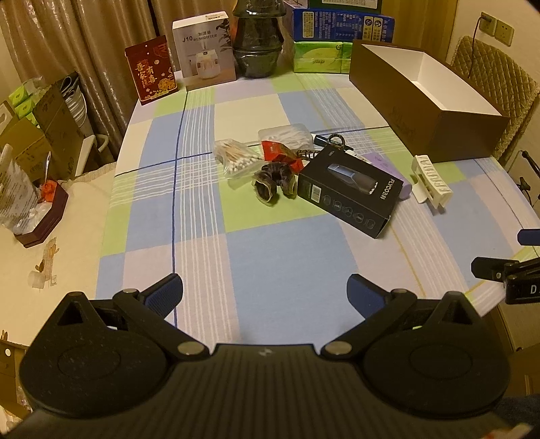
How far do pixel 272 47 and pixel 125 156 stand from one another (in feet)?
1.379

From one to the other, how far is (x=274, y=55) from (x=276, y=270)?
521mm

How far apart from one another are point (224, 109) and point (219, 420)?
545 mm

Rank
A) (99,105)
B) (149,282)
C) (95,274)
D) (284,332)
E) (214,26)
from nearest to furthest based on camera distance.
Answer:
(284,332) → (149,282) → (214,26) → (95,274) → (99,105)

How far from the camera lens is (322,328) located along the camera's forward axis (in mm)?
243

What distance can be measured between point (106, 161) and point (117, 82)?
522 millimetres

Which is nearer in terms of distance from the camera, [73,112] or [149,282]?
[149,282]

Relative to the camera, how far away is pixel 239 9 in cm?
42.9

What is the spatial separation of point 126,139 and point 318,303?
0.489 meters

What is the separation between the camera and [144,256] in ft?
1.007

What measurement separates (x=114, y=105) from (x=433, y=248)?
178.9cm

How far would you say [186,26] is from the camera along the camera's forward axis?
0.432 m

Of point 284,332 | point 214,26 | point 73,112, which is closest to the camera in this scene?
point 284,332

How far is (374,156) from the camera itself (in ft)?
1.258

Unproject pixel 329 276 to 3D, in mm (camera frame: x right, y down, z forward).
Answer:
(74, 70, 278)

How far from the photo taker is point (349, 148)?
408 mm

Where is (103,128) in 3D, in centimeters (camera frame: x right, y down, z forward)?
(-110.4, -58.9, 138.4)

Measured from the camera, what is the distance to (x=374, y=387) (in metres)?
0.044

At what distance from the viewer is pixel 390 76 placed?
0.389m

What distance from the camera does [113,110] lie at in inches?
53.74

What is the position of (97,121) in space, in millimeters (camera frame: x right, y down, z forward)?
(-1121, -631, 1327)

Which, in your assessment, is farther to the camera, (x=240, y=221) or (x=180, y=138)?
(x=180, y=138)

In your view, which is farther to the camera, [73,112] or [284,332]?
[73,112]
